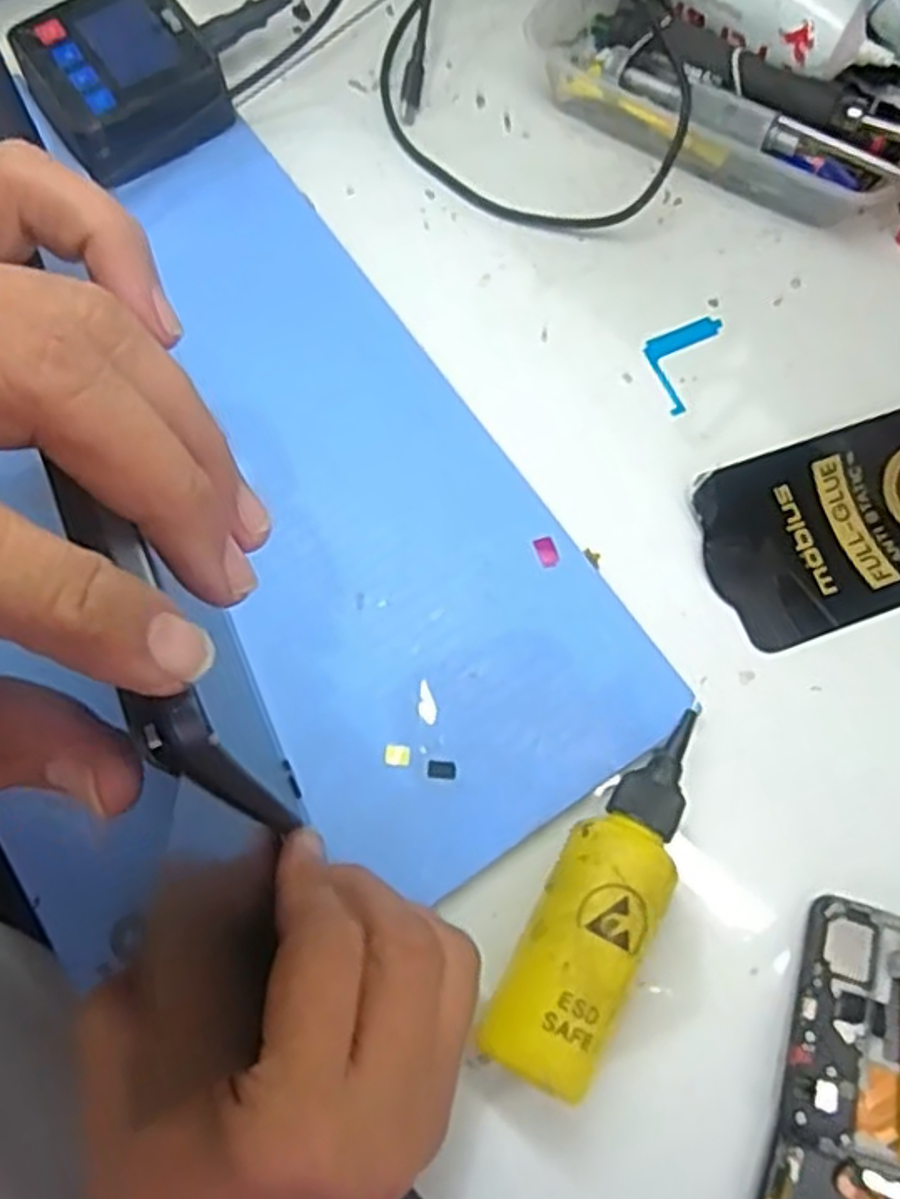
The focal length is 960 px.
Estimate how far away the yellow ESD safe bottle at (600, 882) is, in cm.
30.2
